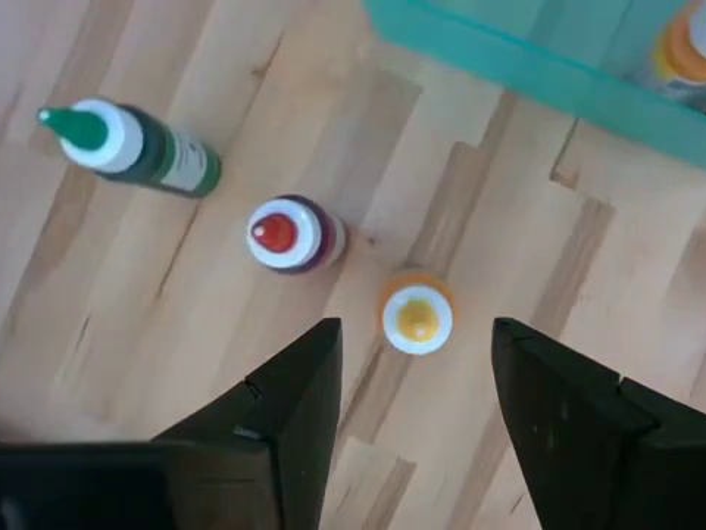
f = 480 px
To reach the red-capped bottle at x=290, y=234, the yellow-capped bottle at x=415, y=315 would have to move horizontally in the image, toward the left.
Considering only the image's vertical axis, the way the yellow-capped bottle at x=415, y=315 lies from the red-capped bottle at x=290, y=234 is down.
